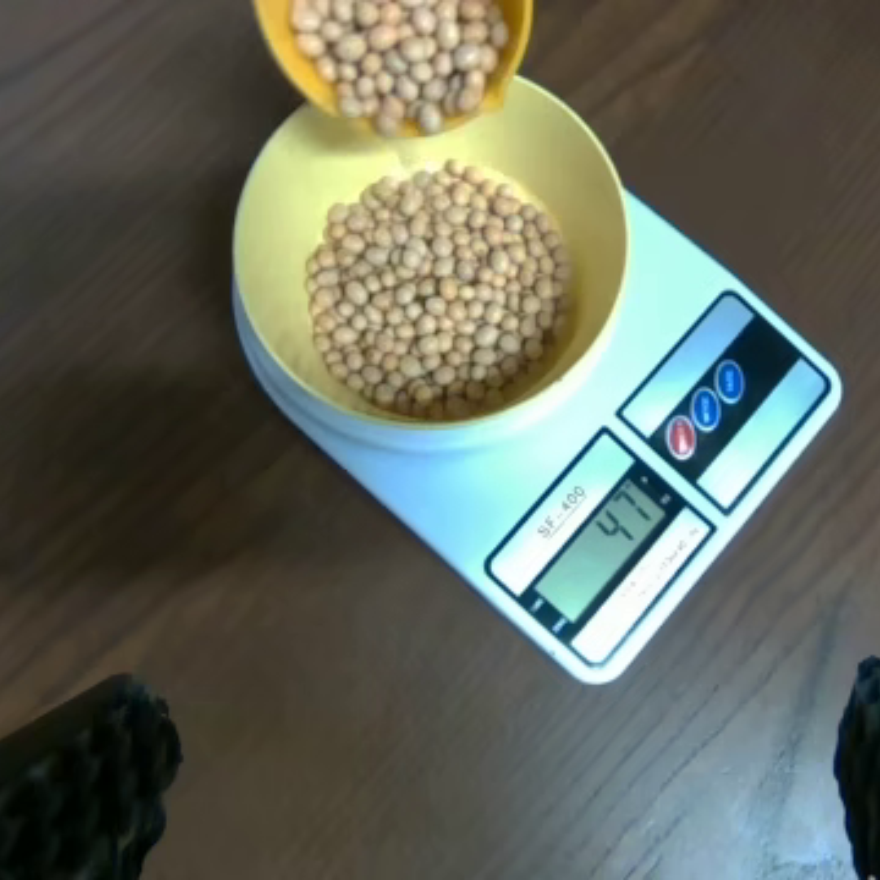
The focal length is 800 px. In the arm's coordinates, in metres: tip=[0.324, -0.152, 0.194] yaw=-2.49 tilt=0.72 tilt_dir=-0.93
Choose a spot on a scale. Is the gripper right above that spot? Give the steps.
Scale: at (749, 392)
Spot straight below the gripper: (500, 678)
Offset right in the image ≈ 0.093 m
Offset up in the image ≈ 0.105 m
Image right, in the arm's axes = (cos(yaw), sin(yaw)) = (cos(-2.49), sin(-2.49)) = (-0.795, -0.606)
Image up, in the arm's axes = (-sin(yaw), cos(yaw)) = (0.606, -0.795)
Move = offset right × image right + offset up × image up = 0.093 × (-0.795, -0.606) + 0.105 × (0.606, -0.795) = (-0.010, -0.140) m
Goal = tip + move = (0.324, -0.152) + (-0.010, -0.140) = (0.314, -0.292) m
Length of the move = √((-0.010)² + (-0.140)²) = 0.140 m
Lined up (within 0.02 m)? 0.140 ≥ 0.02, so no
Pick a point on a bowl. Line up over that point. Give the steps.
Bowl: at (565, 184)
Spot straight below the gripper: (500, 678)
Offset right in the image ≈ 0.020 m
Offset up in the image ≈ 0.162 m
Image right, in the arm's axes = (cos(yaw), sin(yaw)) = (cos(-2.49), sin(-2.49)) = (-0.795, -0.606)
Image up, in the arm's axes = (-sin(yaw), cos(yaw)) = (0.606, -0.795)
Move = offset right × image right + offset up × image up = 0.020 × (-0.795, -0.606) + 0.162 × (0.606, -0.795) = (0.082, -0.141) m
Goal = tip + move = (0.324, -0.152) + (0.082, -0.141) = (0.406, -0.293) m
Length of the move = √(0.082² + (-0.141)²) = 0.163 m
Already lined up (within 0.02 m)? 0.163 ≥ 0.02, so no
